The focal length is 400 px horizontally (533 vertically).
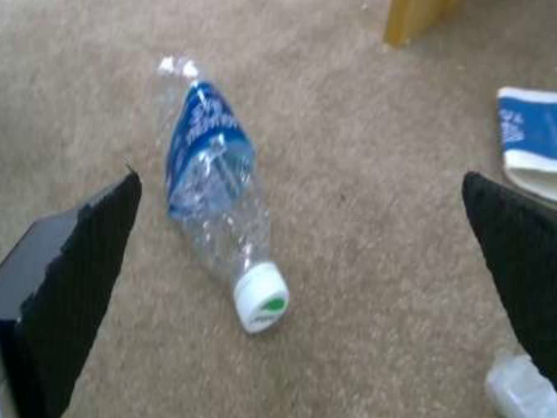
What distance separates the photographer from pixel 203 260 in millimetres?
270

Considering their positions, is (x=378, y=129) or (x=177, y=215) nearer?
(x=177, y=215)

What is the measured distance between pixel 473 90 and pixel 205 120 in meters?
0.336

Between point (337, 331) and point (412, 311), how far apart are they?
0.182 ft

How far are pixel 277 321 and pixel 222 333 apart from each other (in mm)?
36

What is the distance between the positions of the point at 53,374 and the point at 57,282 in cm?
1.3

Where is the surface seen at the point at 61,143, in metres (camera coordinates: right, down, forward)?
(-0.187, -0.042, 0.336)

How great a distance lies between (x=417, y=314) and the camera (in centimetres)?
27.4

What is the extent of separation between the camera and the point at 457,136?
0.400 metres

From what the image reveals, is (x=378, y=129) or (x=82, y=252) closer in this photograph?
(x=82, y=252)

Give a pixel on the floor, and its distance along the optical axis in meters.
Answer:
(335, 0), 0.568 meters

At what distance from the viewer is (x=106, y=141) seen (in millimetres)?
343

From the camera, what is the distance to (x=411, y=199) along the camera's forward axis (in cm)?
34.0

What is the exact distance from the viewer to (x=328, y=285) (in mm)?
280

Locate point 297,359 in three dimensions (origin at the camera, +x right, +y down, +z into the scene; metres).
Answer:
(0.011, 0.069, 0.246)

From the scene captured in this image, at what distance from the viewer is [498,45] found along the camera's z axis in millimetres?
534

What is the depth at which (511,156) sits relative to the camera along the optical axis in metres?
0.358

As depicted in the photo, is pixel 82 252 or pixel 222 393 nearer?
pixel 82 252

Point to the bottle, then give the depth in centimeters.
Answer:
(213, 174), 27.3 centimeters
